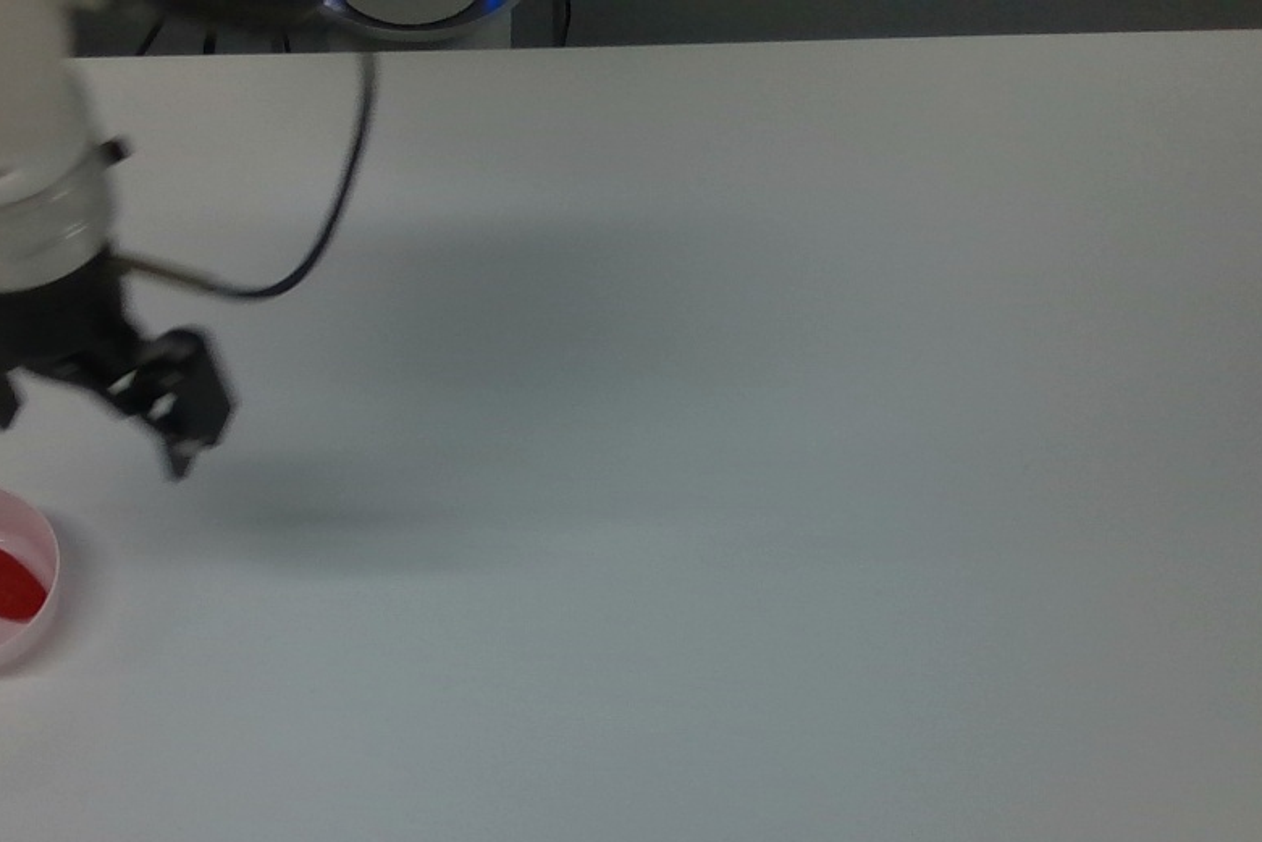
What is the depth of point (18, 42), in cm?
47.7
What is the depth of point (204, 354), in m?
0.655
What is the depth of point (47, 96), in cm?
50.7
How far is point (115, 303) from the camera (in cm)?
62.3
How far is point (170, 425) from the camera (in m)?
0.684
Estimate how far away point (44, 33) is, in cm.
48.6
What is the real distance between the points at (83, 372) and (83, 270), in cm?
7.2
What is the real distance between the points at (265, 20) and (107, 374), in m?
0.189
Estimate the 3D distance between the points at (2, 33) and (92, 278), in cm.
13.8
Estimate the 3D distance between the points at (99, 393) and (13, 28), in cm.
21.1
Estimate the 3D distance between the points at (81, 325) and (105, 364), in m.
0.039
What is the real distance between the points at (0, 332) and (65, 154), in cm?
9.9
